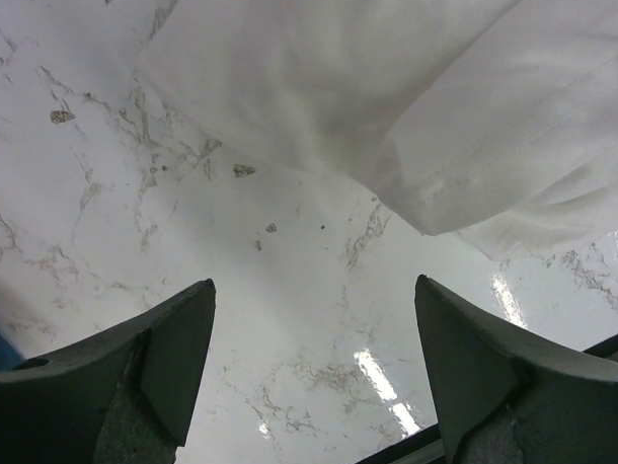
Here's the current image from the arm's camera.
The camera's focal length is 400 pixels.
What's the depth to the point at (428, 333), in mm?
134
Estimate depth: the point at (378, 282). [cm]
22.9
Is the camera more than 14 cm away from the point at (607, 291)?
yes
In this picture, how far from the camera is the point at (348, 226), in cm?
21.5
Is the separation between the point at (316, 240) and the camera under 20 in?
yes
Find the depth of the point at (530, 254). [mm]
230
